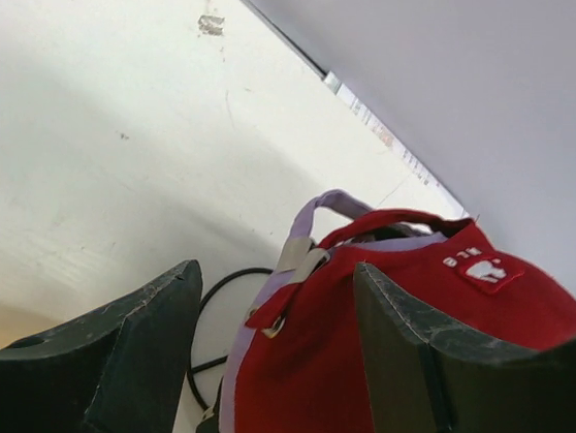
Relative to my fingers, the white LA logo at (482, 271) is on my right.
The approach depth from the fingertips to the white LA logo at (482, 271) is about 21 mm.
